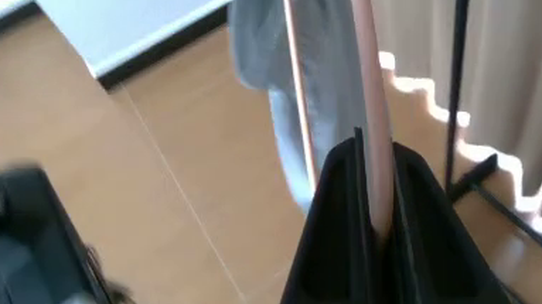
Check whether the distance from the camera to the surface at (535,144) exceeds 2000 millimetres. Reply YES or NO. NO
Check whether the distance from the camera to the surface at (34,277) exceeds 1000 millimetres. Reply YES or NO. NO
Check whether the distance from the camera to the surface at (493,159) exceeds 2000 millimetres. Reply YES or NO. NO
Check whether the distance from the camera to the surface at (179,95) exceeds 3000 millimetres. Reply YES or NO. NO
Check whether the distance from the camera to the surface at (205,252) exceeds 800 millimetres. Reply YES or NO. YES
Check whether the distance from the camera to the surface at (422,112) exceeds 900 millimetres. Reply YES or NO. YES
